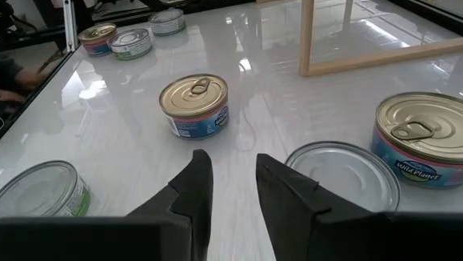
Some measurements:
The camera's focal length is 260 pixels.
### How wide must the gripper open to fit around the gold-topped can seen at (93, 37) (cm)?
7.3

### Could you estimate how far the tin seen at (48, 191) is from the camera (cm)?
24.7

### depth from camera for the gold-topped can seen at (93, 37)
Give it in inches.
22.1

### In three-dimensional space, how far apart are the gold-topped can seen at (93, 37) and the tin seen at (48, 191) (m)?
0.411

